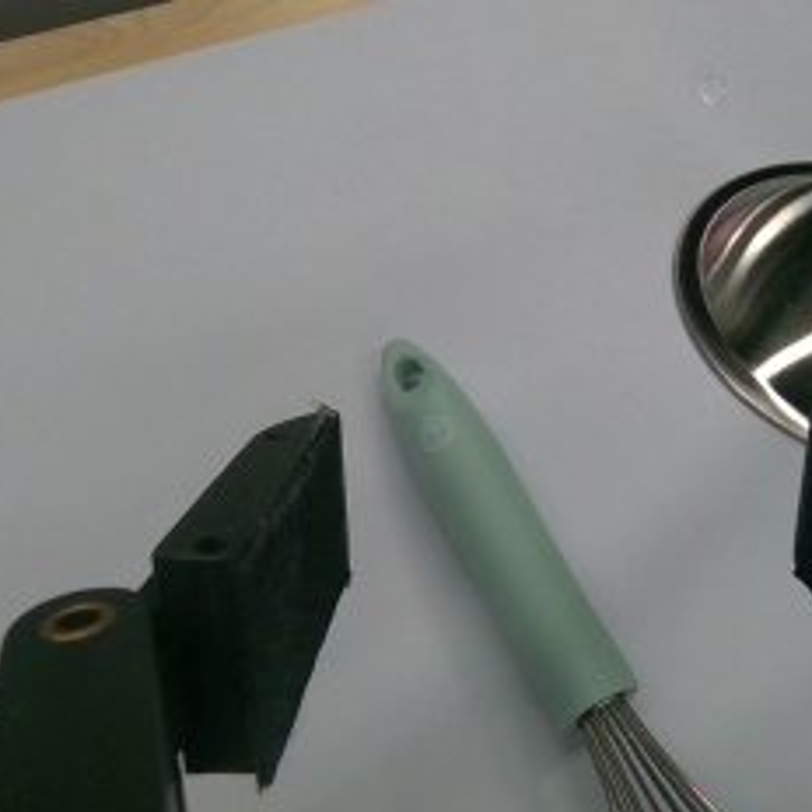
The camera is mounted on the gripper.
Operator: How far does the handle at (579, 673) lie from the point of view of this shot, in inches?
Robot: 6.8 in
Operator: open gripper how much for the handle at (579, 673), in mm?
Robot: 23 mm
